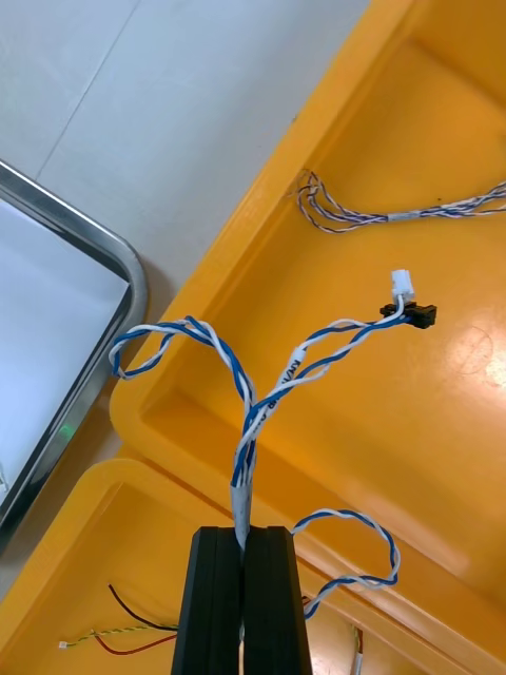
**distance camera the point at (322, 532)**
Around 9.4in

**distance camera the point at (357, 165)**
Around 10.3in

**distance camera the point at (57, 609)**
Around 12.2in

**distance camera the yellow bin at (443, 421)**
Around 11.1in

